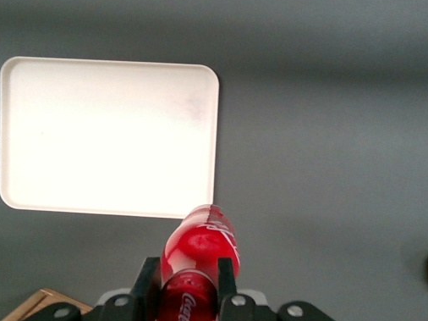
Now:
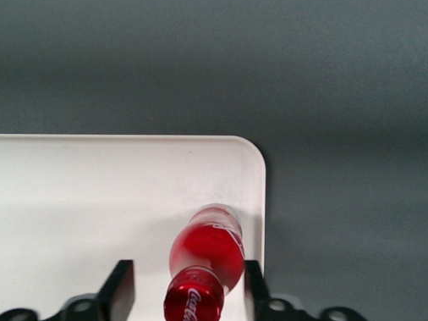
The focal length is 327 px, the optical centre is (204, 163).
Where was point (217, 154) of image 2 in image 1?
[192, 76]
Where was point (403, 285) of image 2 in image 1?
[293, 155]
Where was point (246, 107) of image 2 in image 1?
[210, 48]
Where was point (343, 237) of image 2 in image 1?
[262, 127]
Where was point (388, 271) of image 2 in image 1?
[285, 147]
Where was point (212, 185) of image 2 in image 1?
[188, 94]
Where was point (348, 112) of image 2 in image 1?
[268, 55]
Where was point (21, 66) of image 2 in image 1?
[72, 15]
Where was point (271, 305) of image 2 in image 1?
on the gripper
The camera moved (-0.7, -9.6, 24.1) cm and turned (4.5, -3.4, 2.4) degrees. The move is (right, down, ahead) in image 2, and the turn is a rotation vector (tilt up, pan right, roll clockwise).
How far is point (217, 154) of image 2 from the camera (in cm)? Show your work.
Same point in image 1: (192, 76)
Lens distortion: small
Without the rotation = (192, 76) rotated by (-4.5, 3.4, -2.4) degrees = (208, 103)
Shift in y = 103 − 154 = -51 px
Pixels from centre = 103 − 163 = -60 px
Depth = (focal length × move down − pixels from centre × move ahead) ÷ shift = (327 × (-9.6) − (-60) × 24.1) ÷ (-51) = (-3139.2 − (-1446)) ÷ (-51) = -1693.2 ÷ (-51) = 33.2 cm
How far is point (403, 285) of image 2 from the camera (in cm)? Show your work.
Same point in image 1: (293, 155)
Lens distortion: small
Without the rotation = (293, 155) rotated by (-4.5, 3.4, -2.4) degrees = (314, 177)
Shift in y = 177 − 285 = -108 px
Pixels from centre = 177 − 163 = 14 px
Depth = (focal length × move down − pixels from centre × move ahead) ÷ shift = (327 × (-9.6) − 14 × 24.1) ÷ (-108) = (-3139.2 − 337.4) ÷ (-108) = -3476.6 ÷ (-108) = 32.2 cm
